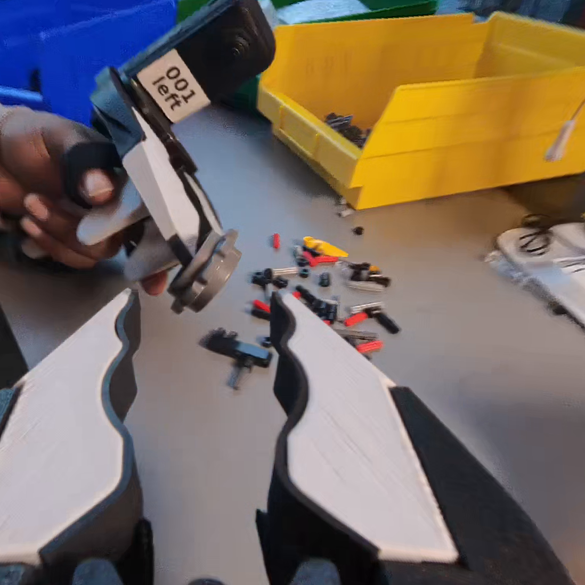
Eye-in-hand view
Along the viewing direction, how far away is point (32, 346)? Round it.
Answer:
9 inches
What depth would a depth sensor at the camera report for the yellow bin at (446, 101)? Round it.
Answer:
14 inches
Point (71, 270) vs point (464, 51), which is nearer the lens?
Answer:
point (71, 270)
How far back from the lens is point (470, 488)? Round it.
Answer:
3 inches
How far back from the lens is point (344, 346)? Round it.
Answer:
4 inches
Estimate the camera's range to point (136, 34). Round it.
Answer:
20 inches
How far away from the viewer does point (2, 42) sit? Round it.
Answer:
21 inches
